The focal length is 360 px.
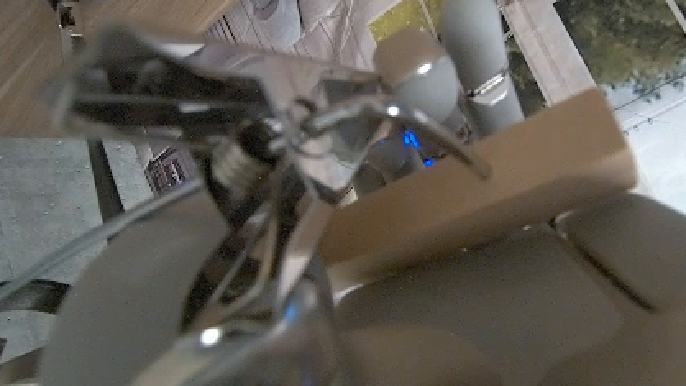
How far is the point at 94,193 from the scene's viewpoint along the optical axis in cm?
81.4

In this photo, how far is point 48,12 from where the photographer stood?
0.50m

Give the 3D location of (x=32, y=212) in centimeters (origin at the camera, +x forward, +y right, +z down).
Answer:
(73.2, -53.1, 2.6)

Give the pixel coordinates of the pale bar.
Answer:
(519, 178)

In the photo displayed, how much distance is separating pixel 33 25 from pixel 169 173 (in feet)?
0.96

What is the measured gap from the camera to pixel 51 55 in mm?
572

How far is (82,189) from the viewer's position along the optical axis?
2.631 feet

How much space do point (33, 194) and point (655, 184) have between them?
93.3 centimetres

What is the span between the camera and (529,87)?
33.1 cm

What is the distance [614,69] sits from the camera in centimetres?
28.2

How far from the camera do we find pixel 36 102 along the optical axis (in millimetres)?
665

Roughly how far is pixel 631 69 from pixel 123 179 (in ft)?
3.02

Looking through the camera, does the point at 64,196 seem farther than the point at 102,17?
Yes

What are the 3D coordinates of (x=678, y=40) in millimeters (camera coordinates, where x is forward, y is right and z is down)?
(251, 273, -114)

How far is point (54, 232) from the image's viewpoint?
74.8 cm

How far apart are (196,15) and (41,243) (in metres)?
0.46
